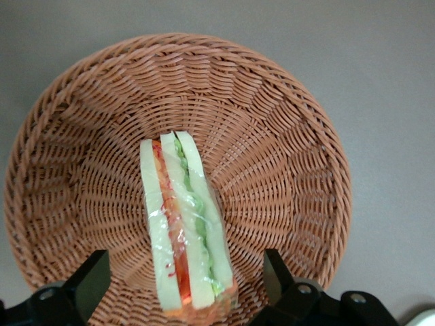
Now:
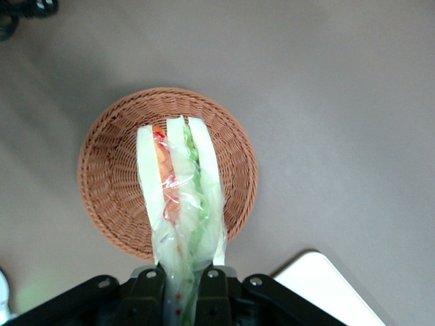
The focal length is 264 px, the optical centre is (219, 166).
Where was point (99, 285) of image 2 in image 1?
on the gripper
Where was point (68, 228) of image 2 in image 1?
hidden
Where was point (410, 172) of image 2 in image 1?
out of view
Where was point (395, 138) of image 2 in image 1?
out of view
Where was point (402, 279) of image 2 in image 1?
out of view
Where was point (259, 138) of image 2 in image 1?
[333, 124]
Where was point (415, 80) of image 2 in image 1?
out of view
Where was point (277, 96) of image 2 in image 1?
[362, 45]
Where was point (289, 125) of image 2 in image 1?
[386, 95]
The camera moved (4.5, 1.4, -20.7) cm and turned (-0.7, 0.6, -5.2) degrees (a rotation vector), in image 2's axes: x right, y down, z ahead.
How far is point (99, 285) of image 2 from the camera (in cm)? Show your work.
In image 1: it moves with the camera, so can't triangulate
Depth by eye ≈ 10.4 cm
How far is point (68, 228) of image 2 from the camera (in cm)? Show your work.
In image 1: hidden, so can't triangulate
Depth by eye ≈ 49.8 cm
